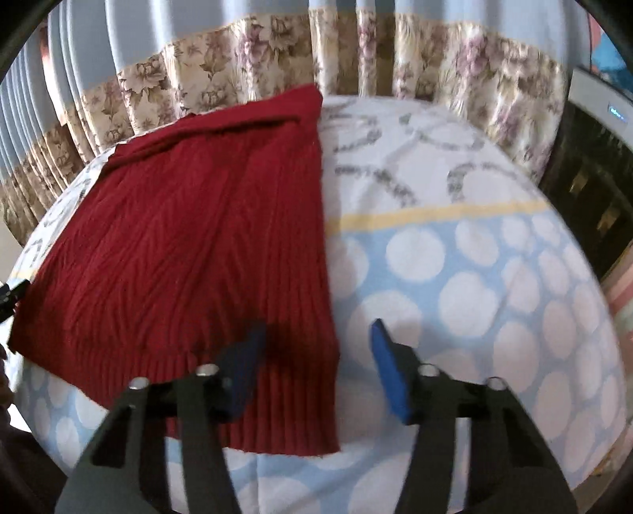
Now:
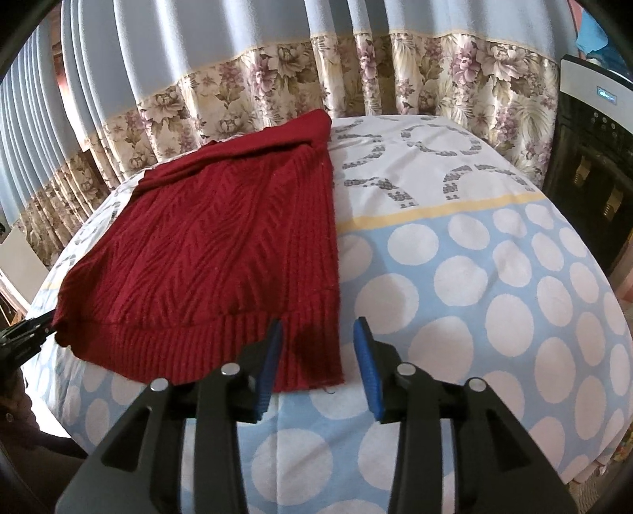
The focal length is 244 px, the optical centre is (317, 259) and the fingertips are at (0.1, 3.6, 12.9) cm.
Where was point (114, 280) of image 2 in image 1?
[71, 277]
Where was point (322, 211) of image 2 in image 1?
[309, 203]
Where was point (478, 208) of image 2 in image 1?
[484, 215]
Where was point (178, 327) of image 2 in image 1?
[131, 349]
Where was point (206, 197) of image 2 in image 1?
[176, 179]
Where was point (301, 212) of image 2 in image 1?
[285, 205]
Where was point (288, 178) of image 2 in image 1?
[271, 161]
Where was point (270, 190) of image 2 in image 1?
[249, 174]
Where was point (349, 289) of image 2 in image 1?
[341, 309]
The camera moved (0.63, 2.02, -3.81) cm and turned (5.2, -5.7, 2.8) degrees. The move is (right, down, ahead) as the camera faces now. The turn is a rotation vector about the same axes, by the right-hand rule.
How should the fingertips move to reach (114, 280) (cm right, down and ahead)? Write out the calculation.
Match in image 1: (71, 277)
Lens distortion: too large to triangulate
Depth ≈ 21.1 cm
Right of the camera ≈ -23.7 cm
Down from the camera ≈ 2.5 cm
From the fingertips = (right, down, depth) - fingertips = (-23.7, 2.5, 21.1) - (0.1, 3.6, 12.9) = (-23.8, -1.1, 8.2) cm
Is that point where the fingertips would close? no
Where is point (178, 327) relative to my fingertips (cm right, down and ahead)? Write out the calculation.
Match in image 1: (131, 349)
Lens distortion: too large to triangulate
Depth ≈ 15.7 cm
Right of the camera ≈ -10.5 cm
Down from the camera ≈ 5.1 cm
From the fingertips = (right, down, depth) - fingertips = (-10.5, 5.1, 15.7) - (0.1, 3.6, 12.9) = (-10.6, 1.5, 2.8) cm
Is that point where the fingertips would close? no
